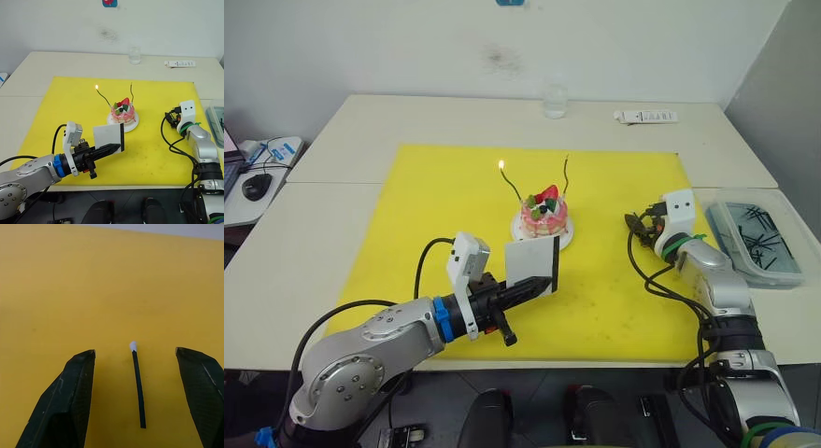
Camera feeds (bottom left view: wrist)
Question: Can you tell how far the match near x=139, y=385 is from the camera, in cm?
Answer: 10.0 centimetres

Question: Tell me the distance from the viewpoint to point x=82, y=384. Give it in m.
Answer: 0.071 metres

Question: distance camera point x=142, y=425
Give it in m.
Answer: 0.085 metres

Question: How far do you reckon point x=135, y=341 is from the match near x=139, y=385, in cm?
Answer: 3.2 centimetres

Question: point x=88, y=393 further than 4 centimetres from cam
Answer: yes

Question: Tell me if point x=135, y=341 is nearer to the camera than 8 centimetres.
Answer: no

